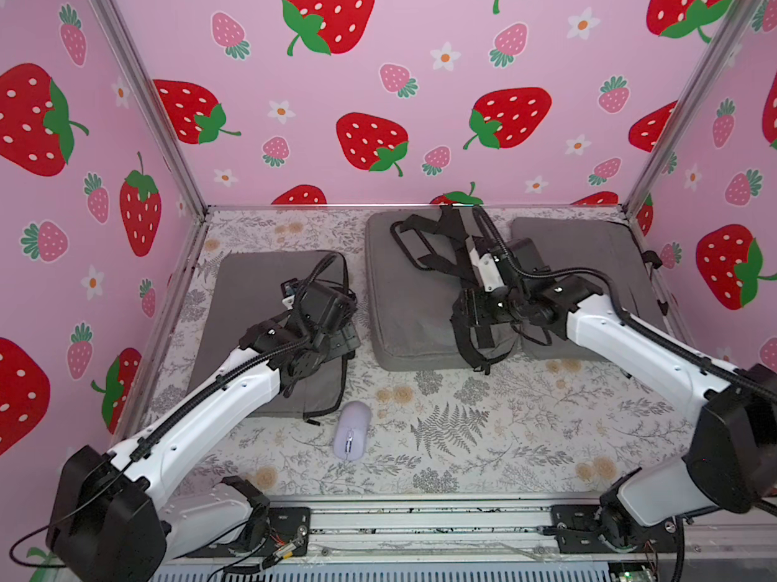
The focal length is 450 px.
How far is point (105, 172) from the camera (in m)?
0.84
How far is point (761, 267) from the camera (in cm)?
83.1
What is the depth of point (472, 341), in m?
0.89
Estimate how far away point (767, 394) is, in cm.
44.4
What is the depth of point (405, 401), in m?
0.90
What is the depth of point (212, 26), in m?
0.90
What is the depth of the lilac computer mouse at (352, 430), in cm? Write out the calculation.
True size ≈ 11.1 cm
Endpoints: (346, 461), (358, 400)
Size in the image = √((358 − 346)² + (461 − 400)²) = 62 px
Distance from the camera = focal length × true size / size in the image = 450 × 11.1 / 62 = 80.6 cm
